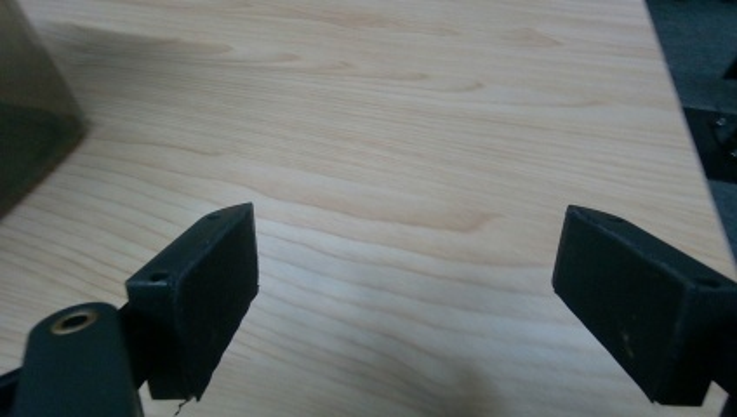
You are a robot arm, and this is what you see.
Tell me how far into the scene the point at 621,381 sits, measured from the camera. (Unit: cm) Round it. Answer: About 12 cm
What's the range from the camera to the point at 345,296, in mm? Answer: About 140 mm
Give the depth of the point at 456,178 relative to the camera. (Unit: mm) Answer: About 176 mm
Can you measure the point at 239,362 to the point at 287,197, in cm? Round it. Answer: About 7 cm
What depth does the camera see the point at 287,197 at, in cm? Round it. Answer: About 17 cm
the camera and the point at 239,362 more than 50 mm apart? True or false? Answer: True
